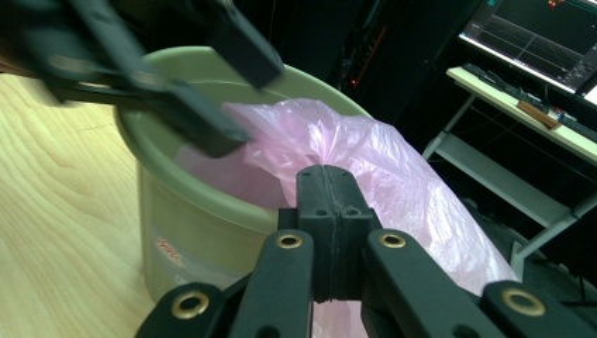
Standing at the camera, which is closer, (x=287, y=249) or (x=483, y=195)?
(x=287, y=249)

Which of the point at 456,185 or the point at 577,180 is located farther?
the point at 456,185

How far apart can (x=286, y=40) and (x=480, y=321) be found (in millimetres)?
1835

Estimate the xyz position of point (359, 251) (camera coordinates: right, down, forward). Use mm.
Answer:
(17, 22, 82)

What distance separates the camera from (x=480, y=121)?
178.5 centimetres

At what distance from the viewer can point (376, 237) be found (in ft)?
0.244

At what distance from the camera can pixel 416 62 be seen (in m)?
1.584

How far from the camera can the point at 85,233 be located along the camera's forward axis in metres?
0.309

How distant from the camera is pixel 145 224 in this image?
8.35 inches

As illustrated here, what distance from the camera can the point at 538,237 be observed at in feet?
5.453

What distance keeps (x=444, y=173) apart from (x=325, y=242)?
223.3 cm

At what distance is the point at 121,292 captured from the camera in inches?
11.03

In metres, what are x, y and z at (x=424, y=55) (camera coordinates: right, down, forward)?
(0.638, -0.571, 1.535)

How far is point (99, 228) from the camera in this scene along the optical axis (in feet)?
1.040

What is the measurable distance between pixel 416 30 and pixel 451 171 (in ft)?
3.121

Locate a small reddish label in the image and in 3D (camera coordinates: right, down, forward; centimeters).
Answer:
(168, 251), at (-8.4, 5.4, 19.8)

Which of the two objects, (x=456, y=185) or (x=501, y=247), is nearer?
(x=501, y=247)

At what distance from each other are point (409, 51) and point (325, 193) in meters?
1.780

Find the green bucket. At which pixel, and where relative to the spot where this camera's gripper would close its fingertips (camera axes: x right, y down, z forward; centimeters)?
[183, 238], offset (-7.6, 3.4, 6.7)
